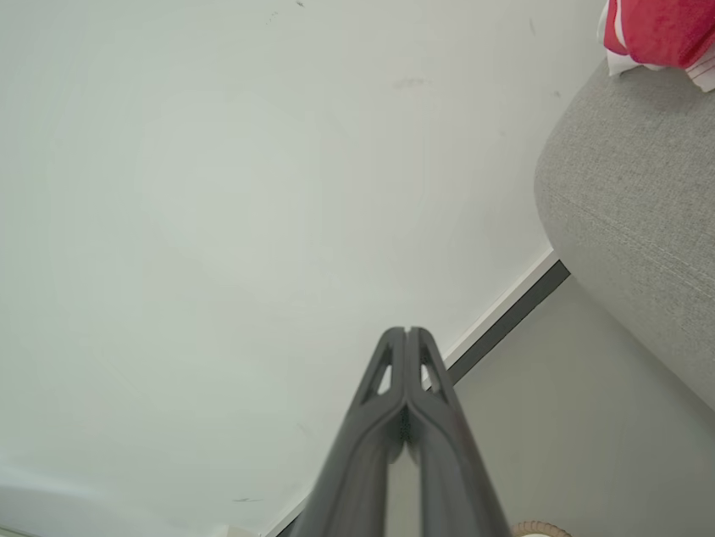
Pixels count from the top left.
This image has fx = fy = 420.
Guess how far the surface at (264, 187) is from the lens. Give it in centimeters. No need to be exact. That's 65 cm.
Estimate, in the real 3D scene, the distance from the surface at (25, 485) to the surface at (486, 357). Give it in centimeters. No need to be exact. 101 cm or so.
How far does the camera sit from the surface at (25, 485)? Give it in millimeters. It's about 898 mm away.
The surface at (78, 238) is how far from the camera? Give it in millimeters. It's roughly 672 mm from the lens.
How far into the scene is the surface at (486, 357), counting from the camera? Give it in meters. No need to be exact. 0.79 m or so.
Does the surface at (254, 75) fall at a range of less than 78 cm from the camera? Yes
